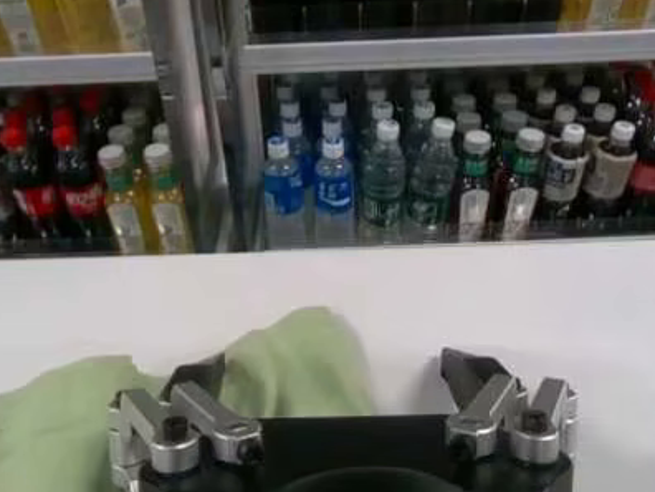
Question: Who's closer to the camera, pixel x=597, y=19 or pixel x=325, y=75?
Answer: pixel x=597, y=19

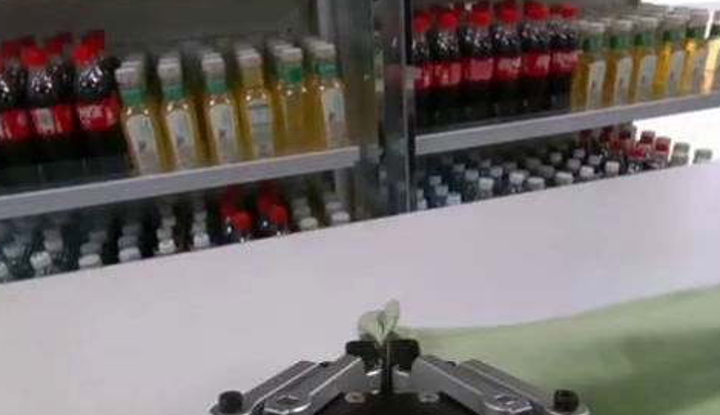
Question: Who's closer to the camera, pixel x=177, y=175 or pixel x=209, y=320?
Answer: pixel x=209, y=320

